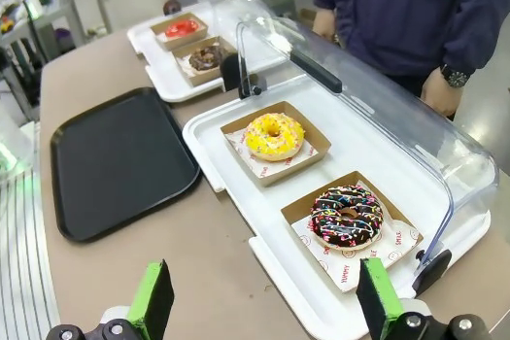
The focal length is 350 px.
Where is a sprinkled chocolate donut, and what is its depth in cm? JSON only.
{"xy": [346, 215], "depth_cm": 43.9}
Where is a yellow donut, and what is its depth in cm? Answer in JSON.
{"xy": [274, 135], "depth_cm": 57.7}
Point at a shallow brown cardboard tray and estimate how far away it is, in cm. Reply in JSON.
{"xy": [313, 134], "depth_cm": 55.9}
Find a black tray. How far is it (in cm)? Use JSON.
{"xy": [123, 161], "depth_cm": 59.7}
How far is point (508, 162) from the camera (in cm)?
145.8
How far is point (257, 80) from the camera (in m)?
0.639
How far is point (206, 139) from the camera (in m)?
0.605
